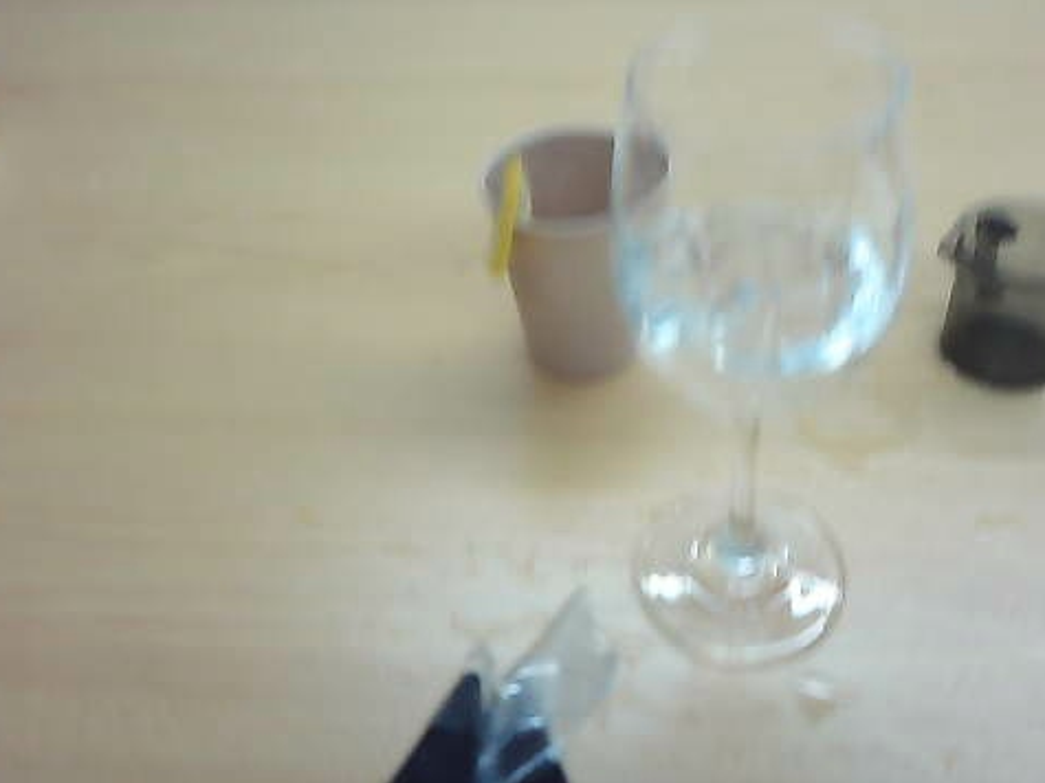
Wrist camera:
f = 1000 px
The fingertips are 217 millimetres off the tabletop.
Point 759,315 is 146 millimetres above the tabletop.
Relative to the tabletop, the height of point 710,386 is 126 millimetres.
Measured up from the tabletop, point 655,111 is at 187 millimetres.
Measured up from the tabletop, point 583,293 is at 56 millimetres.
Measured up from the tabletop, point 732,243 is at 162 millimetres.
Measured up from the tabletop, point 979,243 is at 52 millimetres.
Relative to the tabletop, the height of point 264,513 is 0 millimetres.
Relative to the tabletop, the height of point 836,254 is 159 millimetres.
